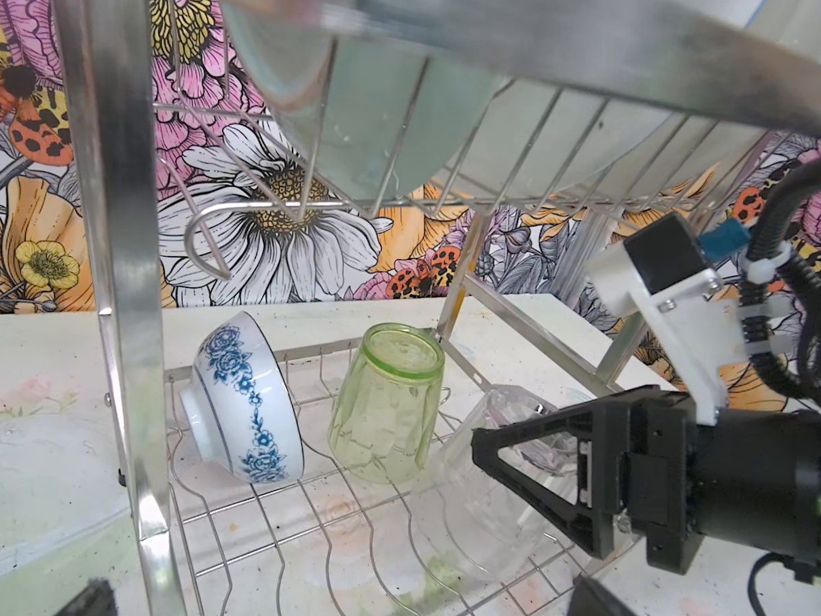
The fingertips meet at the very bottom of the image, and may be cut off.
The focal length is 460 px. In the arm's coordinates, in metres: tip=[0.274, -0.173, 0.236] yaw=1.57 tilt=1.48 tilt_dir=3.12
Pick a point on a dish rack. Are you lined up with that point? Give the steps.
Dish rack: at (504, 13)
Going straight down, the gripper lands: below the image
Error right in the image ≈ 0.001 m
Error up in the image ≈ 0.013 m
Image right, in the arm's axes = (cos(yaw), sin(yaw)) = (cos(1.57), sin(1.57)) = (0.001, 1.000)
Image up, in the arm's axes = (-sin(yaw), cos(yaw)) = (-1.000, 0.001)
Move = error right * image right + error up * image up = 0.001 * (0.001, 1.000) + 0.013 * (-1.000, 0.001) = (-0.013, 0.001) m
Target = tip + move = (0.274, -0.173) + (-0.013, 0.001) = (0.261, -0.172) m
Distance to move = sqrt((-0.013)^2 + 0.001^2) = 0.013 m
Lined up (within 0.02 m)? 0.013 < 0.02, so yes
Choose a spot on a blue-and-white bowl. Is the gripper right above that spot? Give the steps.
Blue-and-white bowl: at (236, 401)
Going straight down, the gripper lands: below the image
Error right in the image ≈ -0.045 m
Error up in the image ≈ 0.165 m
Image right, in the arm's axes = (cos(yaw), sin(yaw)) = (cos(1.57), sin(1.57)) = (0.001, 1.000)
Image up, in the arm's axes = (-sin(yaw), cos(yaw)) = (-1.000, 0.001)
Move = error right * image right + error up * image up = -0.045 * (0.001, 1.000) + 0.165 * (-1.000, 0.001) = (-0.165, -0.045) m
Target = tip + move = (0.274, -0.173) + (-0.165, -0.045) = (0.109, -0.218) m
Distance to move = sqrt((-0.165)^2 + (-0.045)^2) = 0.171 m
Lined up (within 0.02 m)? 0.171 >= 0.02, so no
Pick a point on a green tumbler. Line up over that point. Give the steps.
Green tumbler: at (386, 407)
Going straight down, the gripper lands: below the image
Error right in the image ≈ 0.053 m
Error up in the image ≈ 0.197 m
Image right, in the arm's axes = (cos(yaw), sin(yaw)) = (cos(1.57), sin(1.57)) = (0.001, 1.000)
Image up, in the arm's axes = (-sin(yaw), cos(yaw)) = (-1.000, 0.001)
Move = error right * image right + error up * image up = 0.053 * (0.001, 1.000) + 0.197 * (-1.000, 0.001) = (-0.197, 0.053) m
Target = tip + move = (0.274, -0.173) + (-0.197, 0.053) = (0.077, -0.120) m
Distance to move = sqrt((-0.197)^2 + 0.053^2) = 0.204 m
Lined up before the move (within 0.02 m)? 0.204 >= 0.02, so no
